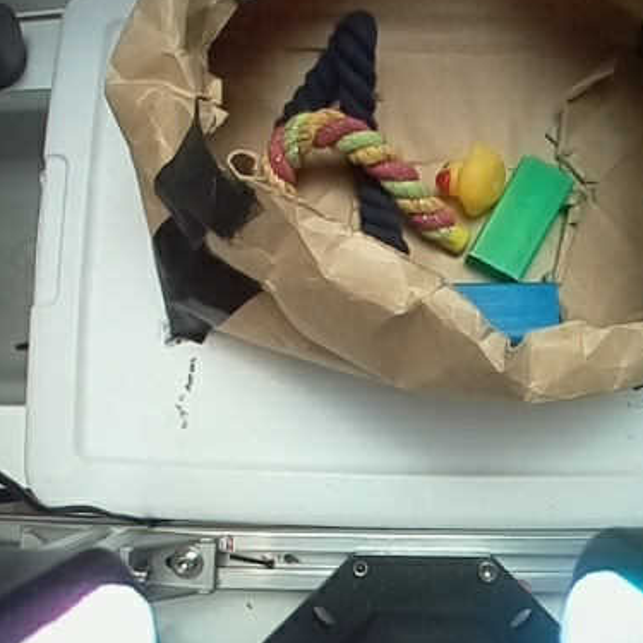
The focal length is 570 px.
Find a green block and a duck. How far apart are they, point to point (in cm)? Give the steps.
Green block: pixel (522, 220), depth ≈ 27.7 cm
Duck: pixel (474, 179), depth ≈ 27.3 cm
Difference in the image plane ≈ 3.1 cm
Depth difference = 27.7 - 27.3 = 0.4 cm
Straight-line distance = √(difference in the image plane² + depth difference²) = √(3.1² + 0.4²) = 3.1 cm
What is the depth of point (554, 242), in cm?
28.7
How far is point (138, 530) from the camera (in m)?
0.281
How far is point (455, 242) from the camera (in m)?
0.282
